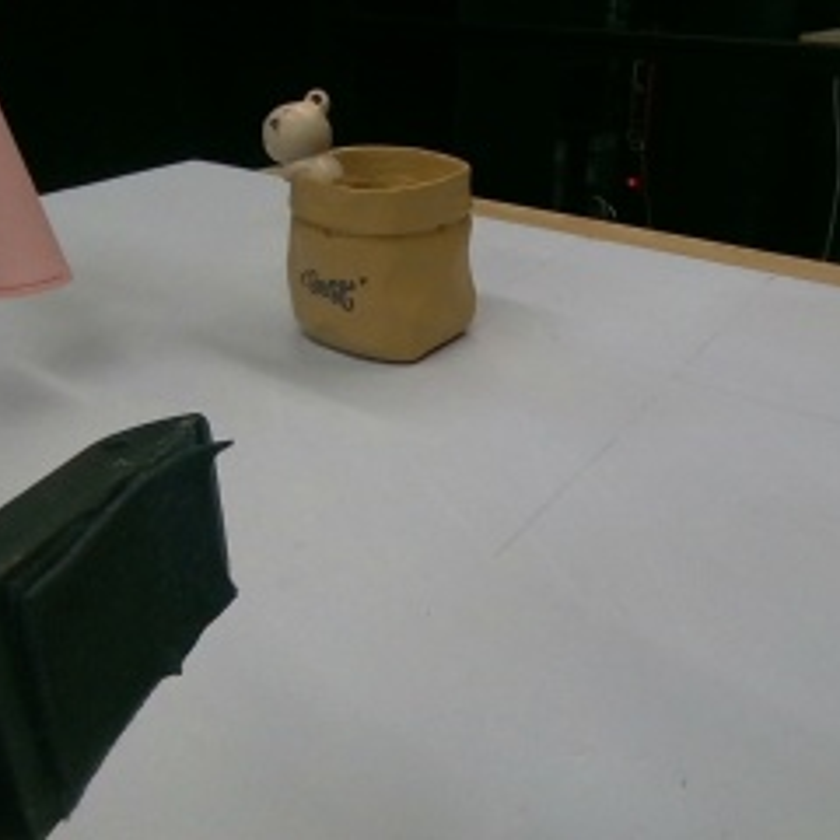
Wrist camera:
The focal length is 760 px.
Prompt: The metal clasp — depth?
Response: This photo doesn't show any metal clasp.

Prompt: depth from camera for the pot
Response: roughly 30.4 cm

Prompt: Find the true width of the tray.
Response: I can't spot any tray.

